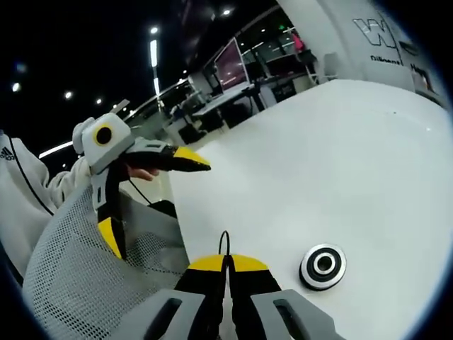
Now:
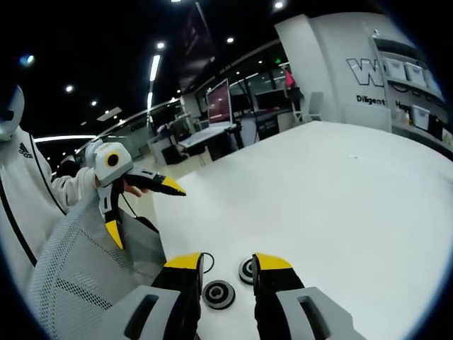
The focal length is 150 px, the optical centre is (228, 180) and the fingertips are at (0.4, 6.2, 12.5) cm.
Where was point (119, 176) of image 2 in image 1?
[117, 157]
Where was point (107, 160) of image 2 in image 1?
[96, 137]
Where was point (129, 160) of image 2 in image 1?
[127, 133]
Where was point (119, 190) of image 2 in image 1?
[122, 176]
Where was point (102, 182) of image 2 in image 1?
[94, 168]
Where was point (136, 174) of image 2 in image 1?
[139, 150]
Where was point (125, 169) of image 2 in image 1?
[124, 147]
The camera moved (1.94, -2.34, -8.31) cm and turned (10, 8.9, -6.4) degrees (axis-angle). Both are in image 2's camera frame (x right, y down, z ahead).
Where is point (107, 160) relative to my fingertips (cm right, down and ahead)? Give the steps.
Match in image 1: (96, 137)
Lens distortion: too large to triangulate
Estimated depth ≈ 19.1 cm
Right of the camera ≈ -20.6 cm
Down from the camera ≈ -3.4 cm
Offset = (right, down, depth) - fingertips = (-20.6, -3.4, 19.1) - (0.4, 6.2, 12.5) = (-21.0, -9.6, 6.6) cm
Between the fingers? no
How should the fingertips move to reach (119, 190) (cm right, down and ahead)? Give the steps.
Match in image 1: (122, 176)
Lens distortion: significant, but it mostly cancels in the depth
Without the rotation = (122, 176) rotated by (-10, -8.9, 6.4) degrees = (82, 189)
Disparity in x = 82 - 119 = -37 px
Pixels from centre = 82 - 228 = -146 px
Depth = (focal length * move right - pixels from centre * move ahead) / disparity = (150 * 1.94 - (-146) * (-8.31)) / (-37) = (291 - 1213.26) / (-37) = -922.26 / (-37) = 24.9 cm
Right of the camera ≈ -22.3 cm
Down from the camera ≈ 1.9 cm
Offset = (right, down, depth) - fingertips = (-22.3, 1.9, 24.9) - (0.4, 6.2, 12.5) = (-22.7, -4.3, 12.4) cm
Between the fingers? no
